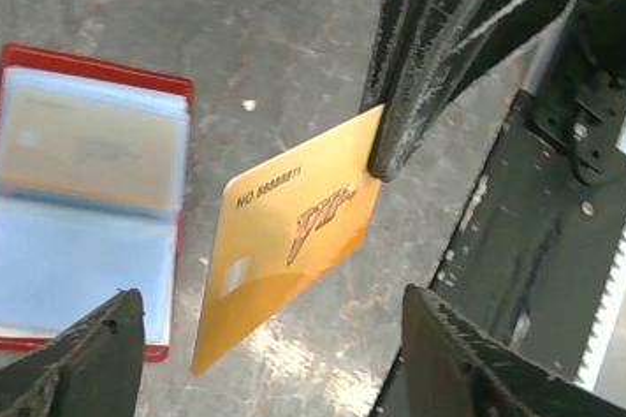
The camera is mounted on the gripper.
Suppose a fan blew on the red cover at (16, 55) from the side that faces the centre of the picture. Which way would it get pushed, left or right?
1) right 2) left
2
Which half of the photo would you search to find the part of the red cover at (16, 55), right or left?
1) right 2) left
2
